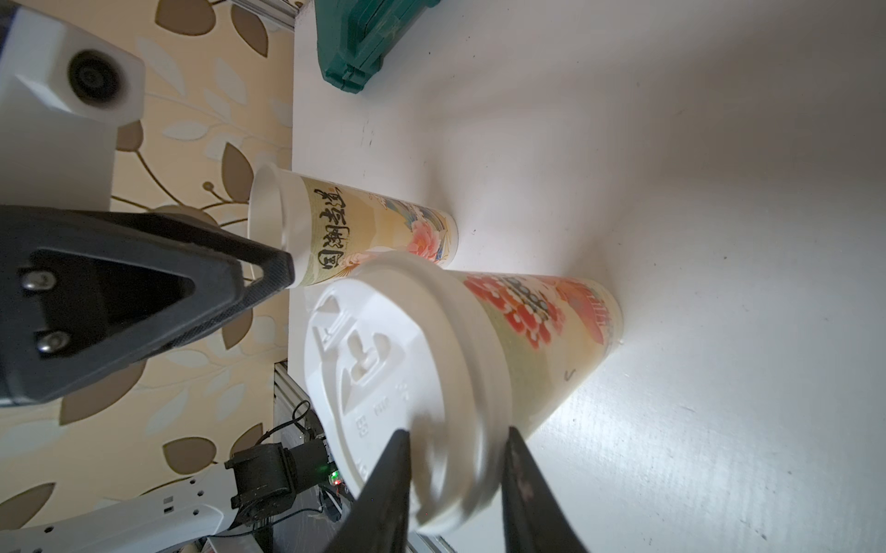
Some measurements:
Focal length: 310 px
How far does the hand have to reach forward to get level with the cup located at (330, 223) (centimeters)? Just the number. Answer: 14
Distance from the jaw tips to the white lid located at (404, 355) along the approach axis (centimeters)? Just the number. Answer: 1
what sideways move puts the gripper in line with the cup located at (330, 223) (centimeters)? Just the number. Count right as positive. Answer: -9
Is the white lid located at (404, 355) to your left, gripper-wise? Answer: Yep
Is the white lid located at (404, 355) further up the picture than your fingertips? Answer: Yep
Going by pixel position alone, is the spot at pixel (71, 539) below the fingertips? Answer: Yep
